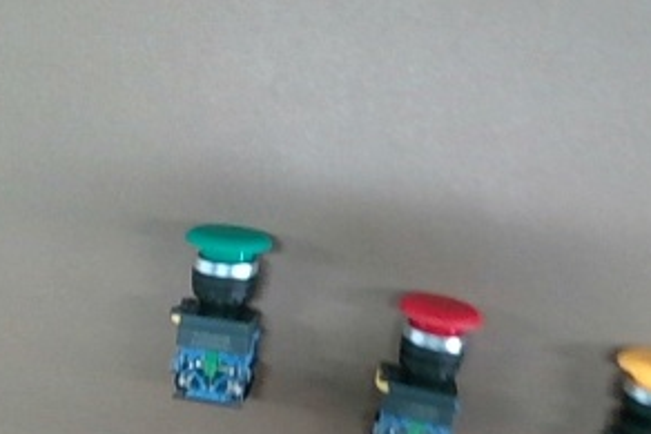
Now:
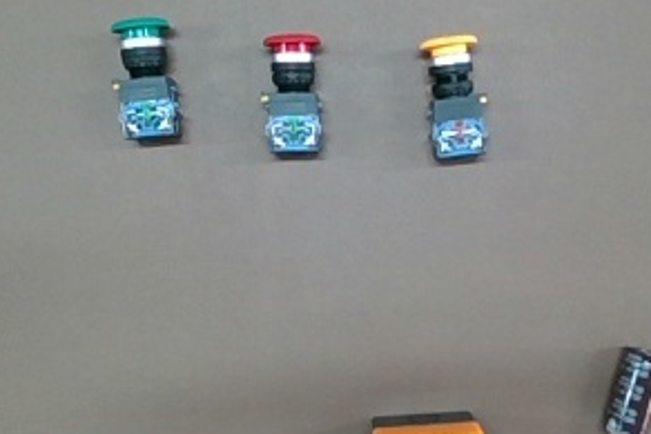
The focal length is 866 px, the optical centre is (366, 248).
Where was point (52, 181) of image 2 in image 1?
[62, 402]
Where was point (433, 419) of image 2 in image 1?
out of view
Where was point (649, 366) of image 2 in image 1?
out of view
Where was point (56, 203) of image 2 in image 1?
[61, 432]
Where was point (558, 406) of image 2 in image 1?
out of view
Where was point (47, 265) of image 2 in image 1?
out of view
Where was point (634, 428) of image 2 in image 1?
out of view
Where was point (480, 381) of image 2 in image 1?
out of view
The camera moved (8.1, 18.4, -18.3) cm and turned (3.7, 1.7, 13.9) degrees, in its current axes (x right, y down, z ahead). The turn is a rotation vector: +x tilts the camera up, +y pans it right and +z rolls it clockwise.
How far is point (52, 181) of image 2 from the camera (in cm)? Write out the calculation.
Same point in image 1: (62, 402)
Lens distortion: small
Corrected for the turn = (62, 402) rotated by (-3.7, -1.7, -13.9) degrees = (82, 536)
Shift in y = 536 - 181 = 355 px
Pixels from centre = 536 - 248 = 288 px
Depth = (focal length × move down - pixels from centre × move ahead) / shift = (866 × 18.4 - 288 × (-18.3)) / 355 = (15934.4 - (-5270.4)) / 355 = 21204.8 / 355 = 59.7 cm
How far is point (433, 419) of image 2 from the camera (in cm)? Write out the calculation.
Same point in image 1: out of view, so can't triangulate
Estimated depth ≈ 59.0 cm
